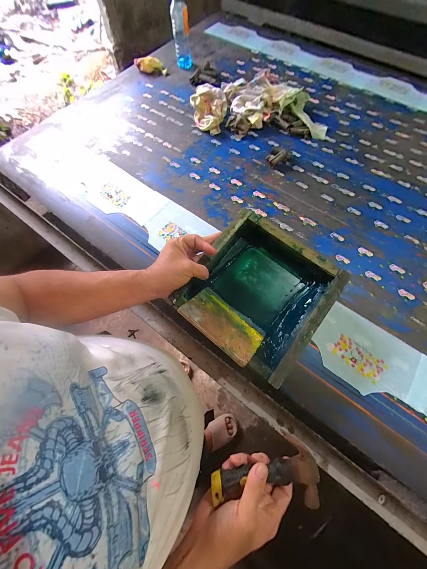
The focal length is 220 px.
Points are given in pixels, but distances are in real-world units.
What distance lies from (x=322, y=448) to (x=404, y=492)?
0.451 ft

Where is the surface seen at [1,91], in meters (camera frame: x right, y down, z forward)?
(-1.632, -1.491, 1.701)

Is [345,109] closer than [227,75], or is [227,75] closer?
[345,109]

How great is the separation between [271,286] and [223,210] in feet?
0.835

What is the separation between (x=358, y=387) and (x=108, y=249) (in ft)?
2.084

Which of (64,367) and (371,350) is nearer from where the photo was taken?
(64,367)

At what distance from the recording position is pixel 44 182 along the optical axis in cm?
65.4

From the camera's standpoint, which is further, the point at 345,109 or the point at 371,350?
the point at 345,109

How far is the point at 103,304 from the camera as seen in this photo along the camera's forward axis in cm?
38.3

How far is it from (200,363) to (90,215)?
0.483 m

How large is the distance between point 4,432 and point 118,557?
136mm

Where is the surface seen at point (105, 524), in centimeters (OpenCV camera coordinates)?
(-8.9, 19.9, 18.3)

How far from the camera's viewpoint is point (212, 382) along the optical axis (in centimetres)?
130.5

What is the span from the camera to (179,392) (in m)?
0.347

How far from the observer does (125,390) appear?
0.937ft

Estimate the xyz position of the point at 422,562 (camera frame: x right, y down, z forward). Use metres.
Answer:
(0.925, 1.232, 0.976)

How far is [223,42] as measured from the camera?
987 mm

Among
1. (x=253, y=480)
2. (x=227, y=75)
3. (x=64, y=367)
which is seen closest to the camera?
(x=64, y=367)

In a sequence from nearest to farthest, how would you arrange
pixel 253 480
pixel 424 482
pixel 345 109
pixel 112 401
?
pixel 112 401 < pixel 253 480 < pixel 424 482 < pixel 345 109

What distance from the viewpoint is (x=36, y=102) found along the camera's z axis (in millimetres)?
1629

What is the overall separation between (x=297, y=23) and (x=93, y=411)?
170.3cm

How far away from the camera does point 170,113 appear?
2.548 ft

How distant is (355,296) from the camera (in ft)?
1.606
